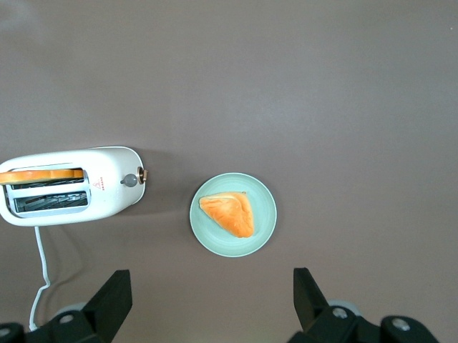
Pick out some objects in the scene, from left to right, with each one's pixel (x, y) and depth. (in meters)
1. bread slice: [26, 176], 0.414 m
2. white toaster: [113, 180], 0.485 m
3. light green plate: [217, 240], 0.654 m
4. bread slice: [232, 211], 0.615 m

